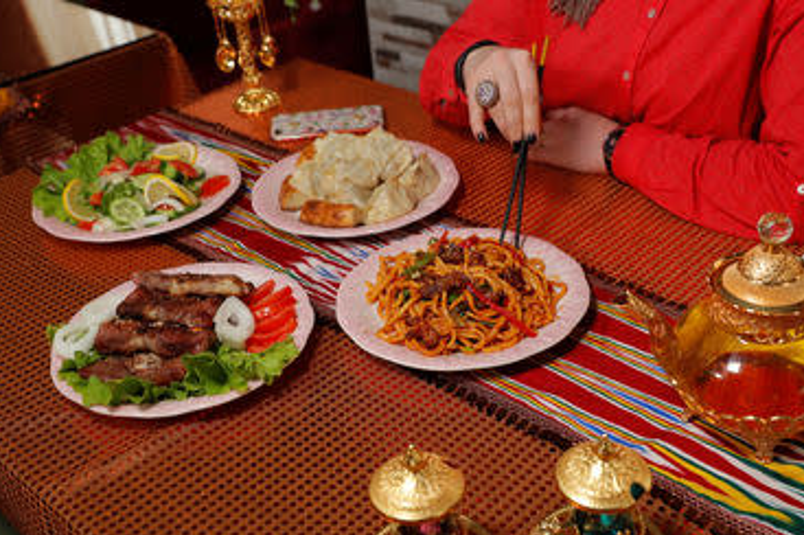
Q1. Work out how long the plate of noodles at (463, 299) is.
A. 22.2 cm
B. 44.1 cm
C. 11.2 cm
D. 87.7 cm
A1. A. 22.2 cm

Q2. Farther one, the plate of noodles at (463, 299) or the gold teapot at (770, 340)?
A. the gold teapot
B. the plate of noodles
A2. B. the plate of noodles

